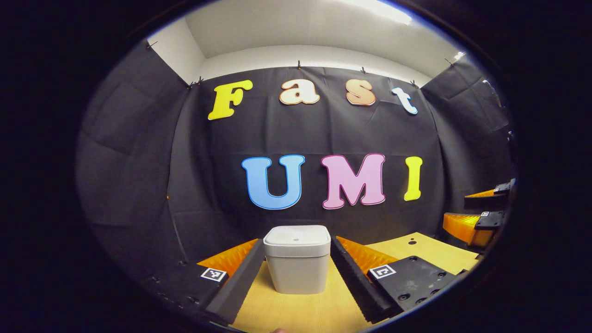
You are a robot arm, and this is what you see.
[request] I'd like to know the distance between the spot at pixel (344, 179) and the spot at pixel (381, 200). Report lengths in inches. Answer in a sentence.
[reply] The distance from the spot at pixel (344, 179) to the spot at pixel (381, 200) is 10.4 in.
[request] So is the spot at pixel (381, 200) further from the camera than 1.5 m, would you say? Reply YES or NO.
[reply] NO.
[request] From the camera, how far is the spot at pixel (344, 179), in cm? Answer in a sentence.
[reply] The spot at pixel (344, 179) appears at a camera distance of 74.0 cm.
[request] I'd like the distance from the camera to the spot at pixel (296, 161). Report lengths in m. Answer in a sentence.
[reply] Along the camera's viewing axis, the spot at pixel (296, 161) is 0.760 m out.
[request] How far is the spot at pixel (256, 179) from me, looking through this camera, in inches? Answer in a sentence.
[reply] From where the picture was taken, the spot at pixel (256, 179) is about 30.1 in away.
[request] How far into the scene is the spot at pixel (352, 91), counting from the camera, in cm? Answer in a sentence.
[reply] The estimated depth of the spot at pixel (352, 91) from the camera is 77.7 cm.
